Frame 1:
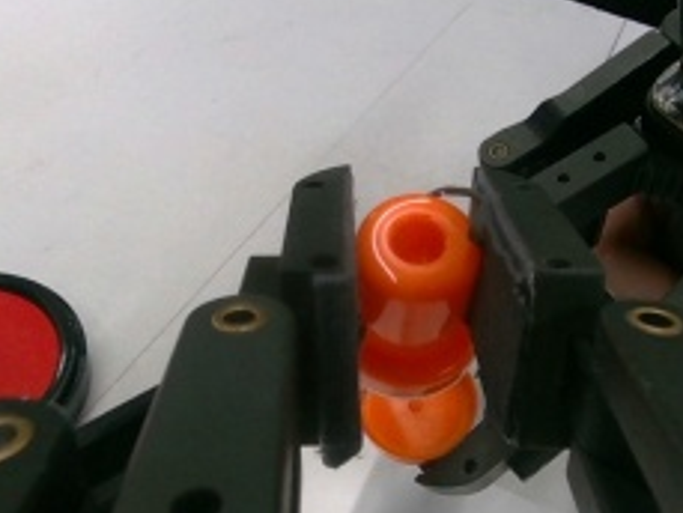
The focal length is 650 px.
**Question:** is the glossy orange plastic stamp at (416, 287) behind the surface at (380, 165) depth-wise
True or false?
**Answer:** false

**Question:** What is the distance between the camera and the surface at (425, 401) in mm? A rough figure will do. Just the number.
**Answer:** 129

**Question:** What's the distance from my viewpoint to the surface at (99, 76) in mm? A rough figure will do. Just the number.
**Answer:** 300

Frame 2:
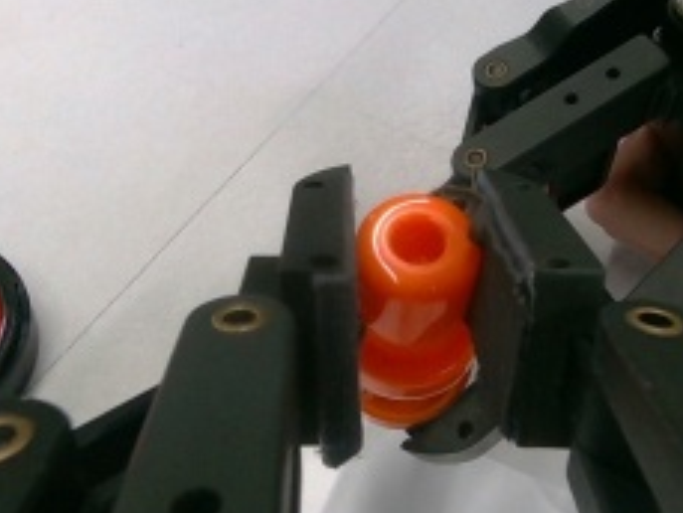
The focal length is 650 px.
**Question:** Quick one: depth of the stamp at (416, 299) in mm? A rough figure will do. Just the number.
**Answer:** 93

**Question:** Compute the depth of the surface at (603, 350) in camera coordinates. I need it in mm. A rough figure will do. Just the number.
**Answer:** 69

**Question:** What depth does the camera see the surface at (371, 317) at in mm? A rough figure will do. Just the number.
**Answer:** 97

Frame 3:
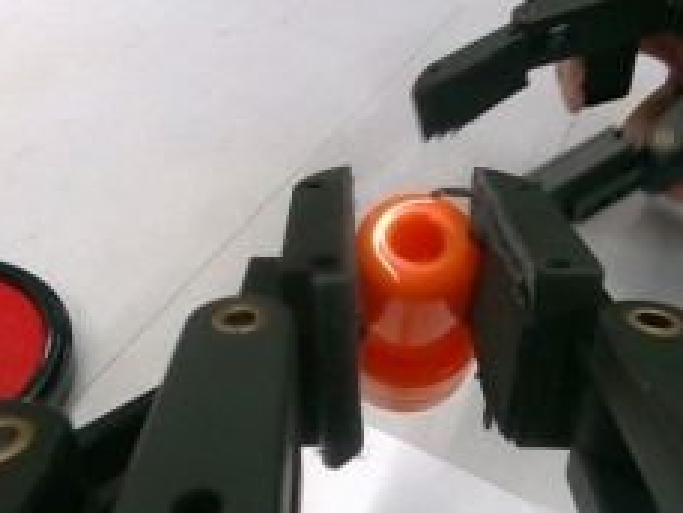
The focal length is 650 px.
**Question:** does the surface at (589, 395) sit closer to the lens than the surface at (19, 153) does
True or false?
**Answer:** true

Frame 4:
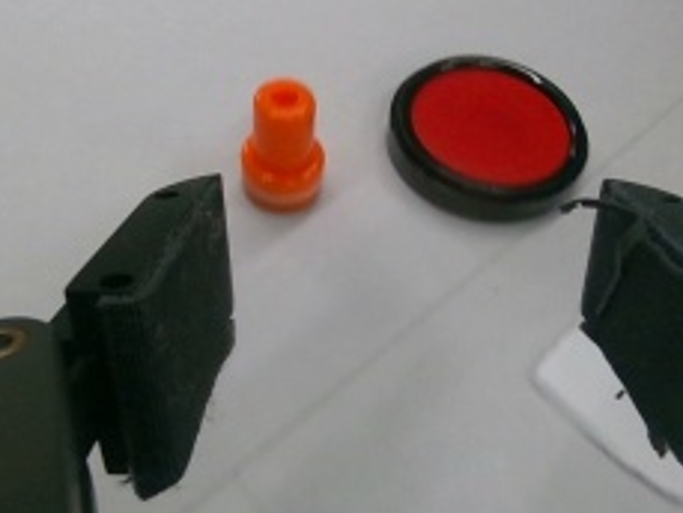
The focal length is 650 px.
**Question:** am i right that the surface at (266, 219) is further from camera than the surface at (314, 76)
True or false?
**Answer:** false

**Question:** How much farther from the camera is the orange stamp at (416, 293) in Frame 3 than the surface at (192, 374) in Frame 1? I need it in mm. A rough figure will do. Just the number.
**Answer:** 33

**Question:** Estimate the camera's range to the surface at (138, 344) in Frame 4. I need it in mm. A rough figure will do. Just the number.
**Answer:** 79

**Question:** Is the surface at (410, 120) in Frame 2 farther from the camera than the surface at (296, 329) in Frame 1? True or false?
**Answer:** true

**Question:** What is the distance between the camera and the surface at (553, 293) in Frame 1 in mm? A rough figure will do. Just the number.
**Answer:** 77

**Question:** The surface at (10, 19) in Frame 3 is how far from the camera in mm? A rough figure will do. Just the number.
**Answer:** 309

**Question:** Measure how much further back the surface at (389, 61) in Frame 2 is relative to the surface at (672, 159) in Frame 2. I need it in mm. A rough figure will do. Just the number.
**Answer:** 120

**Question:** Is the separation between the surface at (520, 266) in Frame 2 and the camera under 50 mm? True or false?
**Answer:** false

